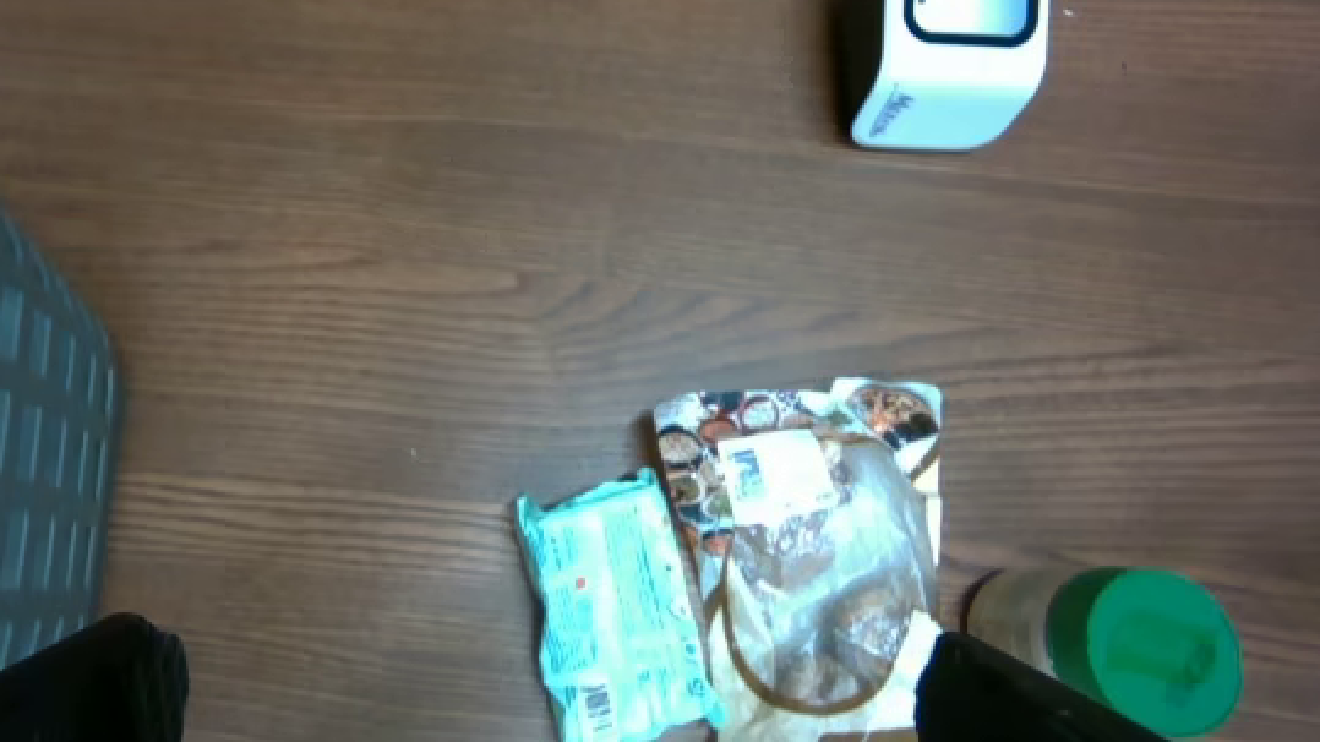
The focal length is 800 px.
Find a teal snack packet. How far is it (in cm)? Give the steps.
Location: (623, 669)
Endpoints: (580, 497), (643, 739)
Apparent size = sqrt((643 - 580)^2 + (739 - 497)^2) = 250 px
Physical size ≈ 11.2 cm
Distance from the camera = focal length * physical size / apparent size = 800 * 11.2 / 250 = 35.8 cm
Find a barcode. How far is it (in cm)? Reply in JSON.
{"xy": [748, 473], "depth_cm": 37.3}
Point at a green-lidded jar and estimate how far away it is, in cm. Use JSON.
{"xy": [1122, 633], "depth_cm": 31.9}
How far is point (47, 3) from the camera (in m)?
0.44
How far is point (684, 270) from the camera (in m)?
0.43
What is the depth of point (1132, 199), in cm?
46.9
